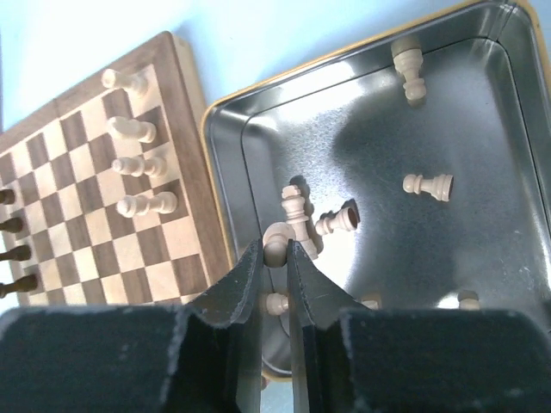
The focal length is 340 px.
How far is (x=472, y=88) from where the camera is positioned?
0.196 meters

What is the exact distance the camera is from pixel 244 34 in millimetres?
259

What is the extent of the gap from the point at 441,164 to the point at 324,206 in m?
0.080

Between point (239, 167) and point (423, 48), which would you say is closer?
point (423, 48)

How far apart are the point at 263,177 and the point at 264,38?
0.105 meters

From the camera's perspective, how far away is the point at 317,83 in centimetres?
21.9

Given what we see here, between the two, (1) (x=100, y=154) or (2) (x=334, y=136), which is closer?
(2) (x=334, y=136)

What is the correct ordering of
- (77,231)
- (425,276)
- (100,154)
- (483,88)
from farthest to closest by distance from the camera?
1. (77,231)
2. (100,154)
3. (425,276)
4. (483,88)

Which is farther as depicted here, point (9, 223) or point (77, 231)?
point (9, 223)

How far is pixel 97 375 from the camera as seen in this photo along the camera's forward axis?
1.21 inches

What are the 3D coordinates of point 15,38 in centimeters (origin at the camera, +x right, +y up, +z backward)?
(-29.3, 18.9, -37.0)

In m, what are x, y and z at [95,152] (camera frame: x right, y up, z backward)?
(-0.165, 0.050, -0.299)

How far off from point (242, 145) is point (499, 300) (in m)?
0.201

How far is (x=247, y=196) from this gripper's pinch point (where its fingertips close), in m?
0.108

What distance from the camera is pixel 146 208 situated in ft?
0.788

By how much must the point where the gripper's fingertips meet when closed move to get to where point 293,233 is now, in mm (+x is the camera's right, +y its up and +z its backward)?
(8, 5, -12)

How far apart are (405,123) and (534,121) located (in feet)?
0.219

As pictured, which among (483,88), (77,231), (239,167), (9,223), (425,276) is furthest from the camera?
(9,223)

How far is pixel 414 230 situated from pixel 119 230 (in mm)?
241

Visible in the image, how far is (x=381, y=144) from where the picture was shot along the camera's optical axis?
22.1 cm

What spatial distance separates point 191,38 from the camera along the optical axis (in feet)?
0.911

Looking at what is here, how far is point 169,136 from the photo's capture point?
26.5 cm

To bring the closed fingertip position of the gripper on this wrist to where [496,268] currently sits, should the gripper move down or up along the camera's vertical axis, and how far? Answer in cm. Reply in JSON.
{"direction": "down", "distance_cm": 1.9}

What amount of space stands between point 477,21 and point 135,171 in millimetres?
231

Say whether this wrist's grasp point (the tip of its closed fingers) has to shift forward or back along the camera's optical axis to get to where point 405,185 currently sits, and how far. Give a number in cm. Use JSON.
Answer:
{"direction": "forward", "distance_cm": 6.0}

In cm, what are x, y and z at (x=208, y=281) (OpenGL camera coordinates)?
(-5.5, -5.7, -26.1)

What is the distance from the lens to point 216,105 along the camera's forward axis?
20.9cm
